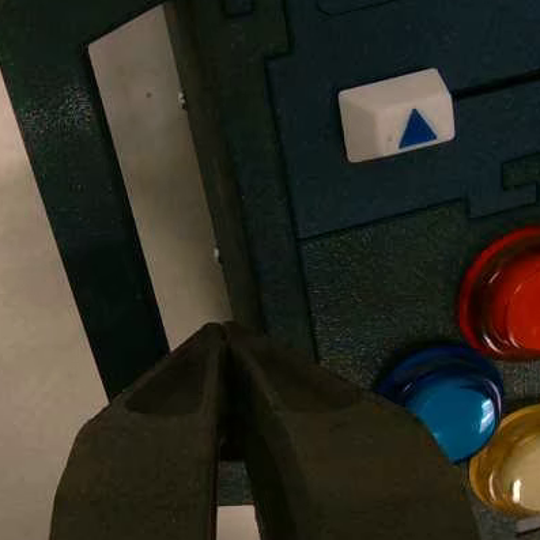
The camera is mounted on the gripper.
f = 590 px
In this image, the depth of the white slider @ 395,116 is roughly 11 cm.
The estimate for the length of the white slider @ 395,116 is 2 cm.
